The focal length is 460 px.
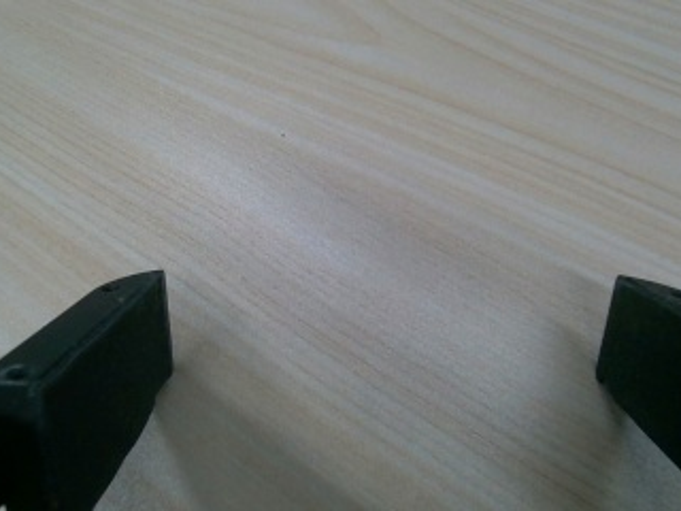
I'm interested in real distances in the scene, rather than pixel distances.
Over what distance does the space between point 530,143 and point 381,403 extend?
0.082 metres

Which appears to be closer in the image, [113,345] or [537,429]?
[113,345]

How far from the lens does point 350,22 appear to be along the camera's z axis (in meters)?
0.151

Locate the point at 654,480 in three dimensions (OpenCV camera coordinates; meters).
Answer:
(0.060, 0.043, 0.089)

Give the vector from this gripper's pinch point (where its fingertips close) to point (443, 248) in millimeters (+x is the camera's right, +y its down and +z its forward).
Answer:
(17, -8, 0)

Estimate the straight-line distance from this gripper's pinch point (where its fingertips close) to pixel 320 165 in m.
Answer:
0.035

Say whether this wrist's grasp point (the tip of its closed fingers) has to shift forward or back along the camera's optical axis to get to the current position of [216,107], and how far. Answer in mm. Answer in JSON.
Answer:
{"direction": "forward", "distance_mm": 21}

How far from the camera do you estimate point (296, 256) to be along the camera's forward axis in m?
0.111

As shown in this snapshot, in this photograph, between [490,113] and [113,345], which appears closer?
[113,345]

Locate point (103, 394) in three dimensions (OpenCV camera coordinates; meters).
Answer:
(-0.032, 0.019, 0.061)

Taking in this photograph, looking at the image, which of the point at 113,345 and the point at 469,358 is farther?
the point at 469,358

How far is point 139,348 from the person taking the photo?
7.0cm

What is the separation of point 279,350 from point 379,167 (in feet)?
0.181

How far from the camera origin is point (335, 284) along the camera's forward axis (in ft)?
0.355

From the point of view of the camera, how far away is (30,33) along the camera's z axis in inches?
5.87

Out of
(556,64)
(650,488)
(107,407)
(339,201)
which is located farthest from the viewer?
(556,64)

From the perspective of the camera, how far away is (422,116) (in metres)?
0.132

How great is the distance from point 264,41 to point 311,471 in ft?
0.412

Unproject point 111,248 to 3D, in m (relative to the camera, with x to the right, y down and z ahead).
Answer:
(-0.056, -0.002, 0.112)

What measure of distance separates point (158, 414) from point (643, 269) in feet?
0.376

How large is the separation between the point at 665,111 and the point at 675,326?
0.093 meters

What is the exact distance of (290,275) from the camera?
0.109 meters

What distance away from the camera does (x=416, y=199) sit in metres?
0.119

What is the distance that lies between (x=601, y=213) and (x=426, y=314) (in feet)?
0.176

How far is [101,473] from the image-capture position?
0.202 feet

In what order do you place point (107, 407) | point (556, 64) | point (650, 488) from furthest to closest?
point (556, 64) > point (650, 488) > point (107, 407)

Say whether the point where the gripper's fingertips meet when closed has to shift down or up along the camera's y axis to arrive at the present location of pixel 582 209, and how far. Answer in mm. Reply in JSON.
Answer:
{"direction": "up", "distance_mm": 18}
